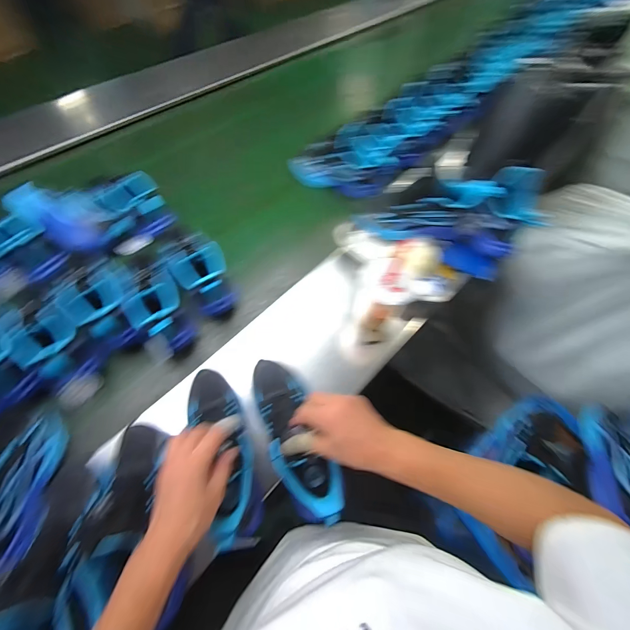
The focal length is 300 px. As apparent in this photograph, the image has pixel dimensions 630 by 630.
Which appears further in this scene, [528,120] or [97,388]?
[528,120]

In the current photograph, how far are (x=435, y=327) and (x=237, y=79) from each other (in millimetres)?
1221

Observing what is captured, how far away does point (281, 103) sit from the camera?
1303 millimetres

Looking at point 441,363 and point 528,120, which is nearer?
point 528,120

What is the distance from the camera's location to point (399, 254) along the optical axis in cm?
65.1

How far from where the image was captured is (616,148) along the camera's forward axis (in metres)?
1.561

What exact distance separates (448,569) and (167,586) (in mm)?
236

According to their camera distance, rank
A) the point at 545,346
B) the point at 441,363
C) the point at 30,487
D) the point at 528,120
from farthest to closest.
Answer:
the point at 441,363 → the point at 545,346 → the point at 528,120 → the point at 30,487

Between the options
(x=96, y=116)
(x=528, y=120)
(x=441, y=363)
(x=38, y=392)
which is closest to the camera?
(x=38, y=392)

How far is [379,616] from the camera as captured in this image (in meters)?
0.208

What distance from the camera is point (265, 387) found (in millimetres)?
484

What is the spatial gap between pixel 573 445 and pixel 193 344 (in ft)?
2.756

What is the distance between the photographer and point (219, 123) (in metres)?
1.320

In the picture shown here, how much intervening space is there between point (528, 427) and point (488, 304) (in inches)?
16.40

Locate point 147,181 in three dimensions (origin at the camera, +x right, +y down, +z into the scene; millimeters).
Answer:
(-369, -294, 668)

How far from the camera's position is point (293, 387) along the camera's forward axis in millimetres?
499

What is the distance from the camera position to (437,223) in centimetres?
61.1

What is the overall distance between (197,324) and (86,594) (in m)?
0.381

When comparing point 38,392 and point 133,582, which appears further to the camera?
point 38,392

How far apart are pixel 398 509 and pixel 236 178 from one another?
1485mm

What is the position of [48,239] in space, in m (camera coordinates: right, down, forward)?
(-0.542, -0.153, 0.617)

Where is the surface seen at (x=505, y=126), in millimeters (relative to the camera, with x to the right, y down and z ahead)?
(460, -457, 734)

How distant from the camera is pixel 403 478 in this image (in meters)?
0.314
